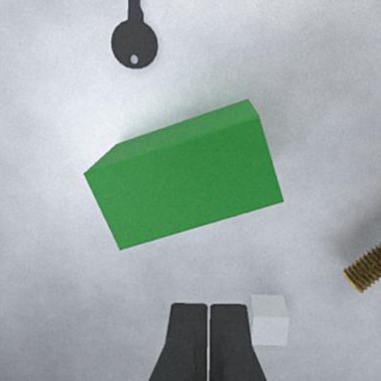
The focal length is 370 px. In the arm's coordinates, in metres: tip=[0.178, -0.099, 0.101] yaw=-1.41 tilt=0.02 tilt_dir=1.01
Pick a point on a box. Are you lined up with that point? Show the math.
Box: at (185, 176)
Where the gripper would land: (212, 196)
Offset right in the picture ~ -0.011 m
Offset up in the picture ~ 0.009 m
Picture right, in the arm's axes = (cos(yaw), sin(yaw)) = (cos(-1.41), sin(-1.41)) = (0.160, -0.987)
Picture up, in the arm's axes = (-sin(yaw), cos(yaw)) = (0.987, 0.160)
Move = offset right * picture right + offset up * picture up = -0.011 * (0.160, -0.987) + 0.009 * (0.987, 0.160) = (0.007, 0.012) m
Target = tip + move = (0.178, -0.099) + (0.007, 0.012) = (0.185, -0.087) m
Distance to move = sqrt(0.007**2 + 0.012**2) = 0.014 m
Lined up (within 0.02 m)? 0.014 < 0.02, so yes
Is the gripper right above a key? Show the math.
Key: at (134, 39)
Where the gripper would land: (212, 196)
Offset right in the picture ~ -0.038 m
Offset up in the picture ~ 0.060 m
Picture right, in the arm's axes = (cos(yaw), sin(yaw)) = (cos(-1.41), sin(-1.41)) = (0.160, -0.987)
Picture up, in the arm's axes = (-sin(yaw), cos(yaw)) = (0.987, 0.160)
Move = offset right * picture right + offset up * picture up = -0.038 * (0.160, -0.987) + 0.060 * (0.987, 0.160) = (0.053, 0.047) m
Target = tip + move = (0.178, -0.099) + (0.053, 0.047) = (0.231, -0.052) m
Distance to move = sqrt(0.053**2 + 0.047**2) = 0.071 m
Lined up (within 0.02 m)? 0.071 >= 0.02, so no
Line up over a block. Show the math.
Block: at (268, 319)
Where the gripper would land: (212, 196)
Offset right in the picture ~ 0.032 m
Offset up in the picture ~ -0.085 m
Picture right, in the arm's axes = (cos(yaw), sin(yaw)) = (cos(-1.41), sin(-1.41)) = (0.160, -0.987)
Picture up, in the arm's axes = (-sin(yaw), cos(yaw)) = (0.987, 0.160)
Move = offset right * picture right + offset up * picture up = 0.032 * (0.160, -0.987) + (-0.085) * (0.987, 0.160) = (-0.079, -0.045) m
Target = tip + move = (0.178, -0.099) + (-0.079, -0.045) = (0.099, -0.144) m
Distance to move = sqrt((-0.079)**2 + (-0.045)**2) = 0.091 m
Lined up to begin with (within 0.02 m)? 0.091 >= 0.02, so no
